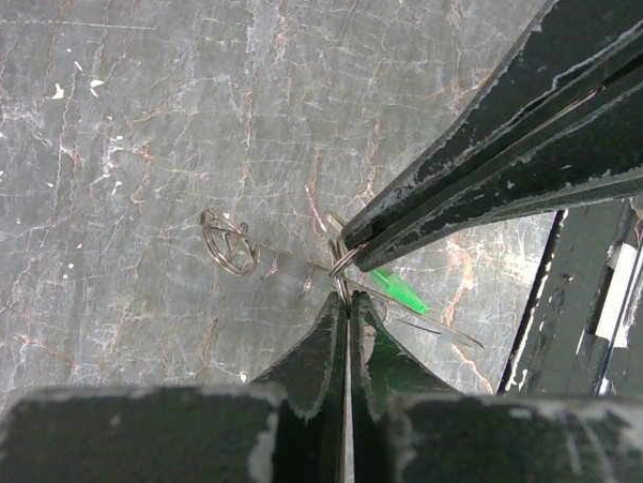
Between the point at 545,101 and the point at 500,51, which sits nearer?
the point at 545,101

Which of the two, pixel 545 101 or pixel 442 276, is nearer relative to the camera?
pixel 545 101

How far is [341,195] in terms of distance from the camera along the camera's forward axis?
31.6cm

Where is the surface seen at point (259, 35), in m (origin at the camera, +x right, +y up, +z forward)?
(-0.043, 0.146, 0.331)

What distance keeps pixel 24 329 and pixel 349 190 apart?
0.225m

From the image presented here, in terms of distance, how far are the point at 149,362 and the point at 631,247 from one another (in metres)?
0.338

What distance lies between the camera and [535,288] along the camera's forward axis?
311mm

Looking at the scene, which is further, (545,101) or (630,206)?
(630,206)

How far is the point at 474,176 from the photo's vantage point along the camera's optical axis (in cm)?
8.3

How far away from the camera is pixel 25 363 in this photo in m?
0.300

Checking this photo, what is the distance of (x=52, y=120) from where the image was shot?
1.051 feet

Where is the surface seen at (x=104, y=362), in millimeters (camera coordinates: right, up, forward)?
(-136, -76, 300)

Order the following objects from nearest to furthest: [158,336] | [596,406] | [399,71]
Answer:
[596,406] → [158,336] → [399,71]

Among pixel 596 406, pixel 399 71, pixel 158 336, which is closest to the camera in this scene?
pixel 596 406

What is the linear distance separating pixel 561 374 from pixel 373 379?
0.908ft

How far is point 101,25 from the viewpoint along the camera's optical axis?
33.0 centimetres

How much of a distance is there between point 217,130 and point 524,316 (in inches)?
9.70

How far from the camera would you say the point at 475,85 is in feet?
1.077

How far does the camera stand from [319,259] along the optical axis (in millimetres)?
310

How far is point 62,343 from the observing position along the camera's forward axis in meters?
0.301

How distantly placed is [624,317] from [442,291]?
0.130m

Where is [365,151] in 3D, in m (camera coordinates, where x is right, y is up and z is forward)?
(0.031, 0.062, 0.321)
